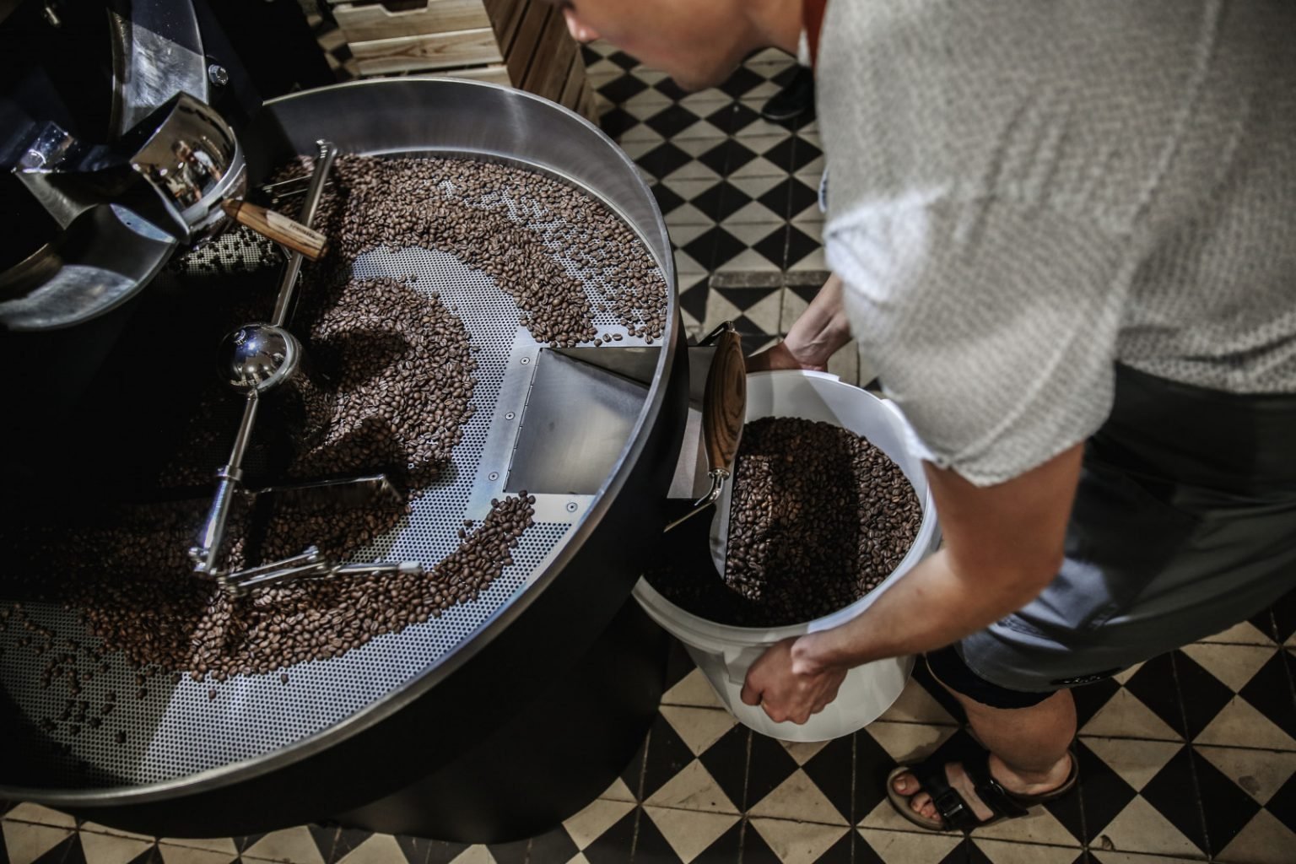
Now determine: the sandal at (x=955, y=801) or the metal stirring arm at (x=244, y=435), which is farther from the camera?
sandal

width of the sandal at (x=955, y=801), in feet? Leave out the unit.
0.3

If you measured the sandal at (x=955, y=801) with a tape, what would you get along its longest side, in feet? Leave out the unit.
0.8

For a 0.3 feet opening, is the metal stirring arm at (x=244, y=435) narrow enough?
Yes

